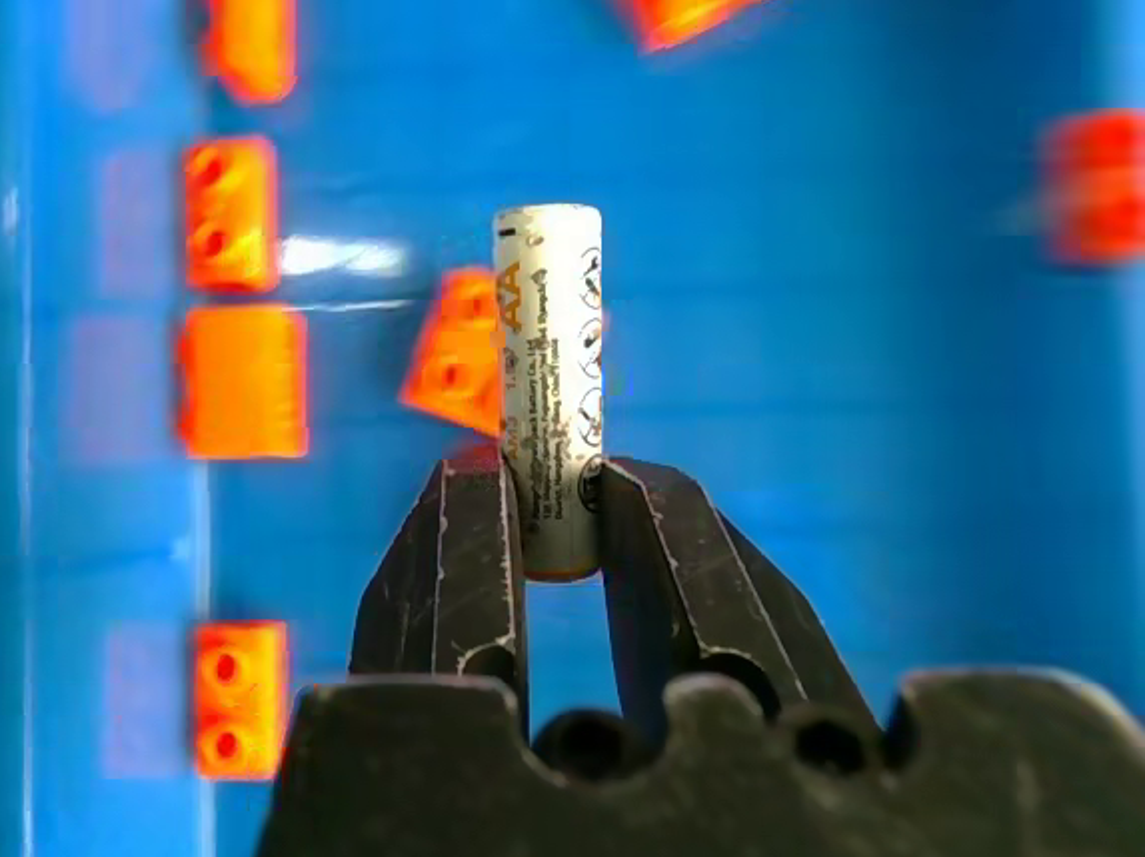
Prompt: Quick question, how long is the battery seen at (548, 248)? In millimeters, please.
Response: 50 millimeters

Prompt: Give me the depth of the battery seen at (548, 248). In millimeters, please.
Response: 105 millimeters

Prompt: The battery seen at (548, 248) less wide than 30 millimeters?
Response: Yes

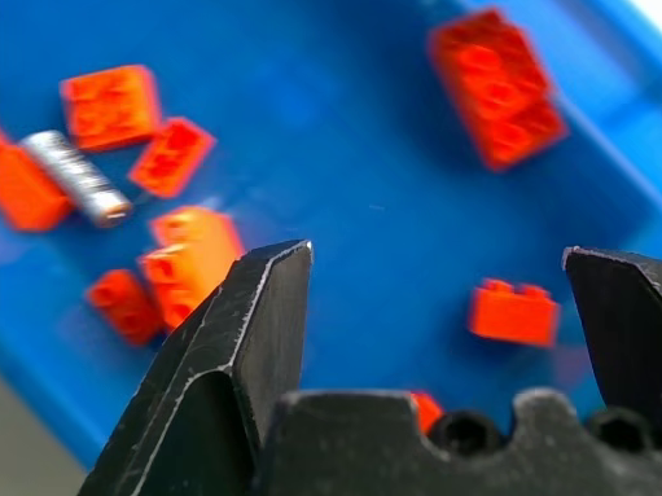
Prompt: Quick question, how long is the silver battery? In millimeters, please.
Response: 50 millimeters

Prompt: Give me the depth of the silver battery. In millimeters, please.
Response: 209 millimeters

